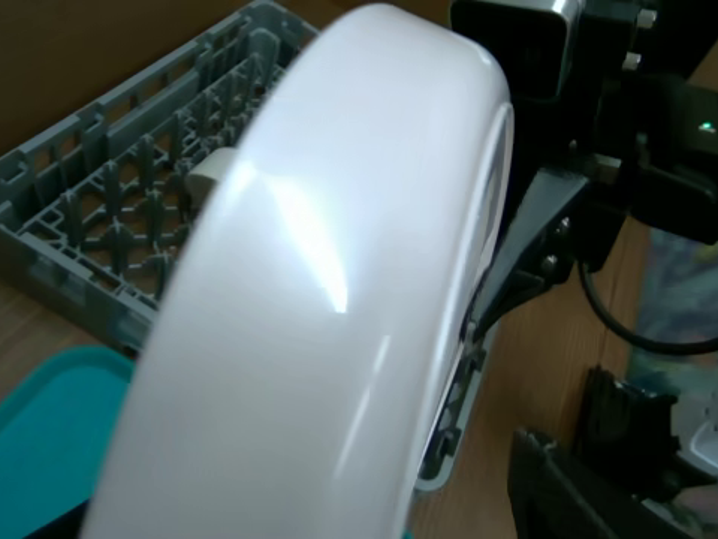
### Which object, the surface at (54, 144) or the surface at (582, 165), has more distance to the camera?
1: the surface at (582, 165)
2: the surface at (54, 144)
2

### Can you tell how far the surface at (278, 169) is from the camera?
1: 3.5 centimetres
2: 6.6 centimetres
2

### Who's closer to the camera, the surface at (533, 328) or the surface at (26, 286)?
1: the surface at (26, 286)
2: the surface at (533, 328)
1

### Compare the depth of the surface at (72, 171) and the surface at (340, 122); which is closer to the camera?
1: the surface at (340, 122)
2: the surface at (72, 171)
1

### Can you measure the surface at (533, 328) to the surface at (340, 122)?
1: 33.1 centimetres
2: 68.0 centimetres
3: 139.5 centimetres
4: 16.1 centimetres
2

